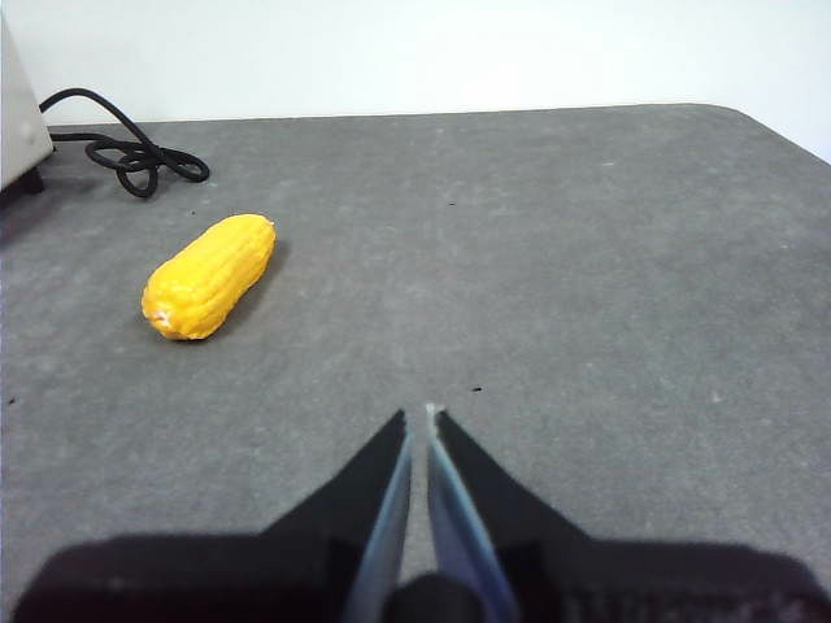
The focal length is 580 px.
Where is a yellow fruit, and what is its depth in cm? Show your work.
Pixel: (198, 286)
Endpoints: (186, 248), (237, 299)
Apparent size = sqrt((237 - 186)**2 + (299 - 248)**2) = 72 px
Physical size ~ 4.3 cm
Distance from the camera = focal length * physical size / apparent size = 580 * 4.3 / 72 = 34.6 cm
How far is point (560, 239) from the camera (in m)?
0.45
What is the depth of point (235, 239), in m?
0.38
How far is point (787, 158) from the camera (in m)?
0.57
